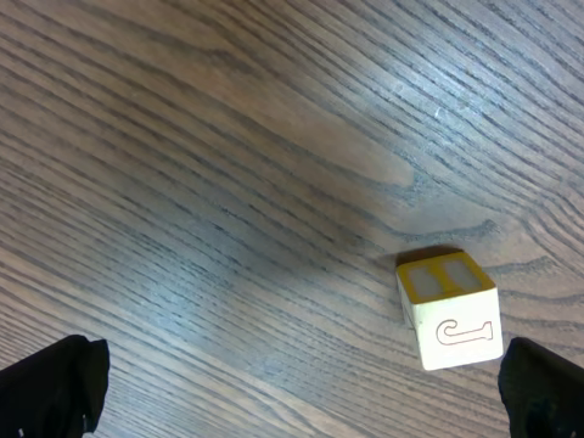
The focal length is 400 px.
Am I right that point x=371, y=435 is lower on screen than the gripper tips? Yes
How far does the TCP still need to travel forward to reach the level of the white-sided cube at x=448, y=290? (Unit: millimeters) 46 mm
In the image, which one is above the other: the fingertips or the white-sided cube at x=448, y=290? The white-sided cube at x=448, y=290
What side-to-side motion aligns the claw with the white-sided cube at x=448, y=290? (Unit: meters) Right by 0.06 m
